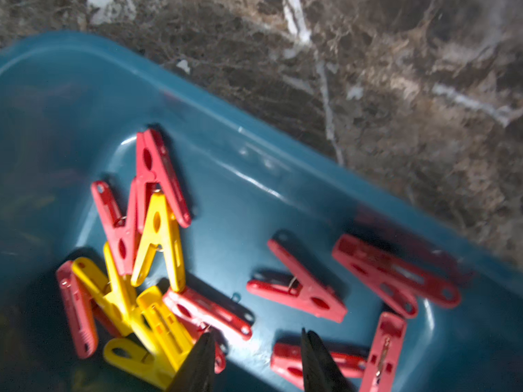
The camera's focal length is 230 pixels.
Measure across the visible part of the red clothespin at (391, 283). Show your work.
Actual span ≈ 2.4 cm
Endpoints: (384, 300), (403, 261)
Span in the image = √((403 - 384)² + (300 - 261)²) = 43 px
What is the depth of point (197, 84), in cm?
14.0
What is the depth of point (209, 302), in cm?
14.6
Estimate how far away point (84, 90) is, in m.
0.099
